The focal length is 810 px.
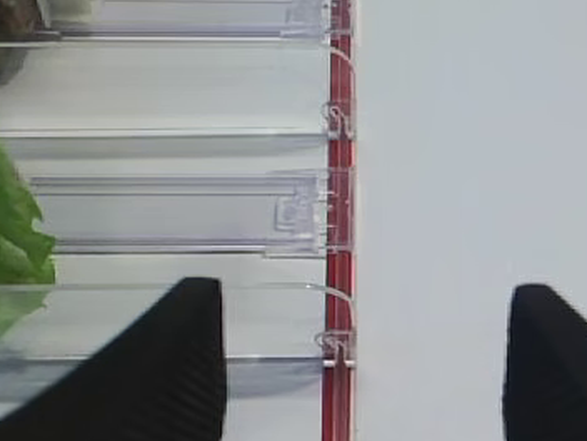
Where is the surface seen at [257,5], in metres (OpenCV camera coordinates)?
(-0.018, -0.109, 0.409)

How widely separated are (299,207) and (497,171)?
0.088m

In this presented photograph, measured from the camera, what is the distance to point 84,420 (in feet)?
0.269

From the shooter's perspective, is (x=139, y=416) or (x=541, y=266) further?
(x=541, y=266)

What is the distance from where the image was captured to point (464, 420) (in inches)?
11.41

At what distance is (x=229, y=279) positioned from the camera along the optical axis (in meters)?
0.325

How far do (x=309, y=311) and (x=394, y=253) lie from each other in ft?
0.139

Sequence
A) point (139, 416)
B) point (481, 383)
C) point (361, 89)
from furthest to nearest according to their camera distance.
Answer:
point (361, 89) > point (481, 383) > point (139, 416)

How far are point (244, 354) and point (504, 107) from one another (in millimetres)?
163

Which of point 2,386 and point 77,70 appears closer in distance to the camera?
point 2,386

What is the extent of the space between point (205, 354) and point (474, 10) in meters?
0.331

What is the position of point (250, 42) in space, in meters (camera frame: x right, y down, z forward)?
(-0.021, -0.087, 0.396)

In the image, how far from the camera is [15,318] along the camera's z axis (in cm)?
29.5

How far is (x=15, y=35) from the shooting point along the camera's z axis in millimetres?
360

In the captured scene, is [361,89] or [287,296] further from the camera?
[361,89]

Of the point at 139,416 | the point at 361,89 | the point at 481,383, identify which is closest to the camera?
the point at 139,416

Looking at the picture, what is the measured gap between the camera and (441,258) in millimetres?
325

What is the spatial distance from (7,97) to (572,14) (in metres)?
0.274

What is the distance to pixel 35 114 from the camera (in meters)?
0.376

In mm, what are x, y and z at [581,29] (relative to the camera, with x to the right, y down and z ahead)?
(144, -95, 391)

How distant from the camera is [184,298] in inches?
4.40

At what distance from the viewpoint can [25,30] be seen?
1.191 ft
